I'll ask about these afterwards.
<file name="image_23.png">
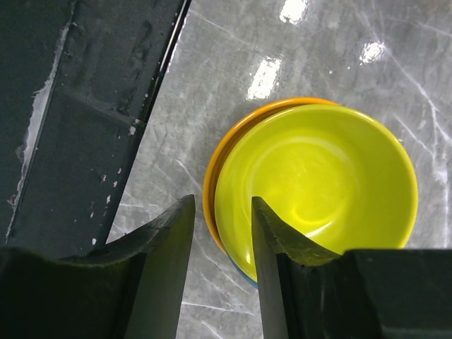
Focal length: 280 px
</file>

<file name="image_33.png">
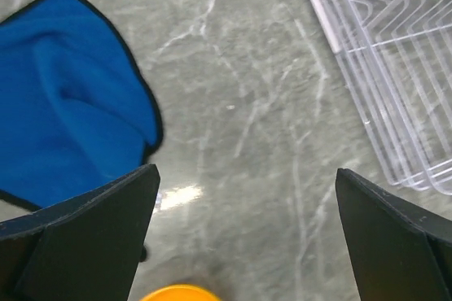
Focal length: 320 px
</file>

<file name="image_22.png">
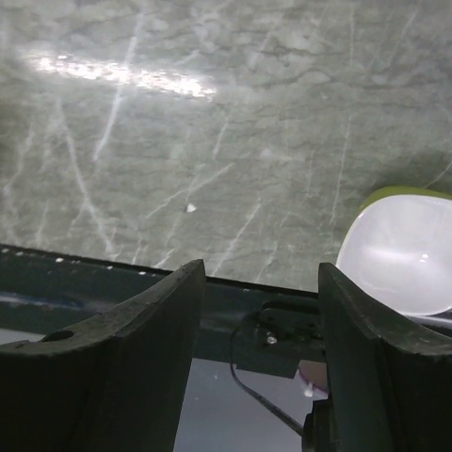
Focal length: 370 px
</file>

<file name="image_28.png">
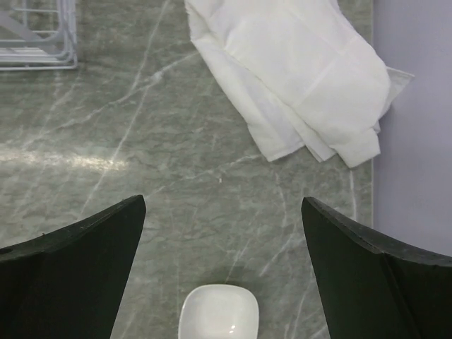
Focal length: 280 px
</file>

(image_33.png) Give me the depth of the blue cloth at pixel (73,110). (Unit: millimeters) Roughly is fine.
~350 millimetres
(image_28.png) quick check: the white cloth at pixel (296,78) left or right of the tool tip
Right
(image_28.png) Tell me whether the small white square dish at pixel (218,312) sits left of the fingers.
Yes
